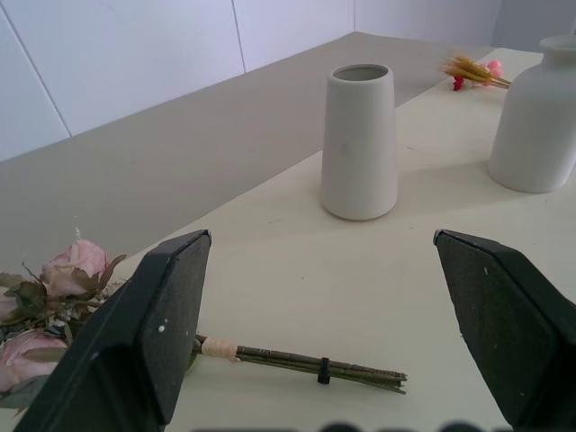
Locate any stems and estimate the distance from the camera (cm). If it isn't there, say None. -> column 306, row 364, 23.1 centimeters
If you stretched a string from the surface at column 148, row 282 straight to the surface at column 159, row 264, how long would it be? -> That's roughly 0.6 centimeters.
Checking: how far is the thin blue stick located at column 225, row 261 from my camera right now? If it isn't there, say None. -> None
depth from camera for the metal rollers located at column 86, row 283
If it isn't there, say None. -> None
How far does the surface at column 276, row 56 lie from the point of view of this shot? -> About 85.2 centimeters from the camera.
